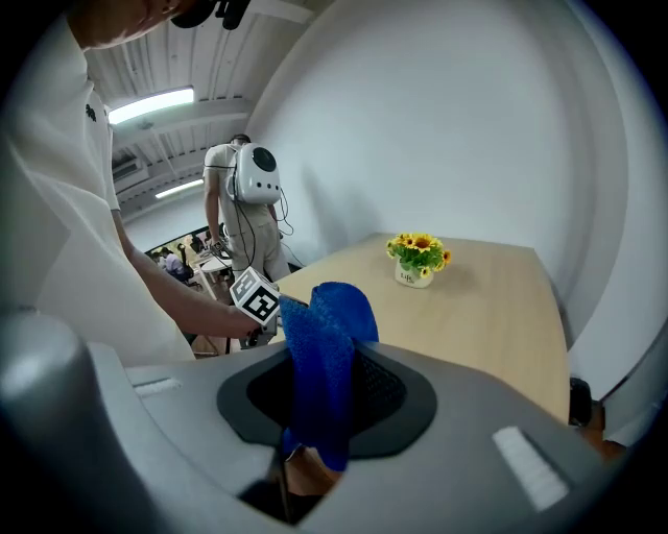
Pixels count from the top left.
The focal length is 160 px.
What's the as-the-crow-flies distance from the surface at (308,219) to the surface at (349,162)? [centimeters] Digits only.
87.1
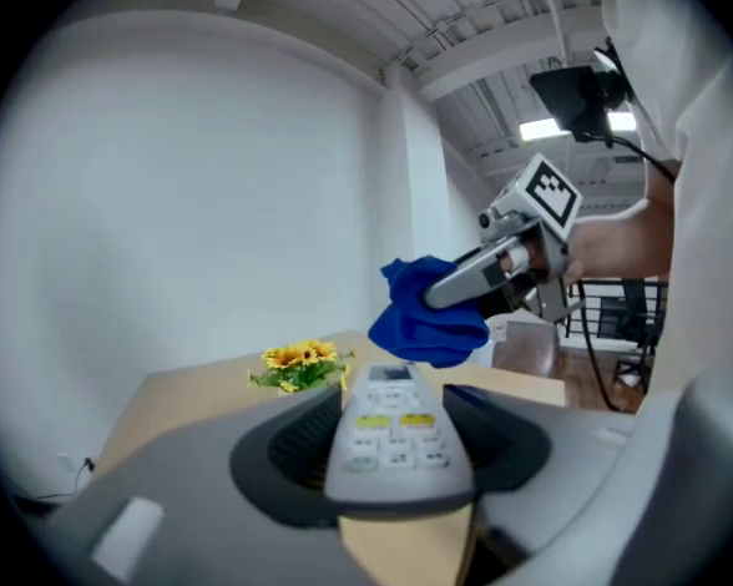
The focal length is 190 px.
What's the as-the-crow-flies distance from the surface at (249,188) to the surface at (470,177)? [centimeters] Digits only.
311.9
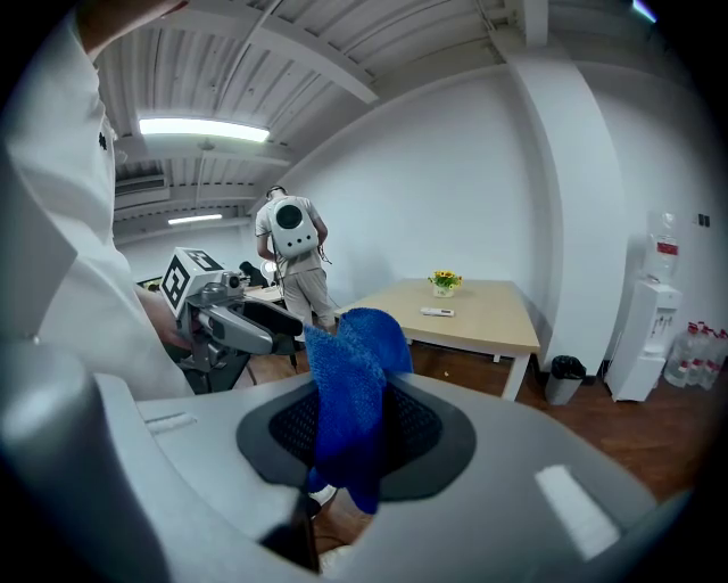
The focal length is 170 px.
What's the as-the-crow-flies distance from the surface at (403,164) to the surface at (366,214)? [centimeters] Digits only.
67.8
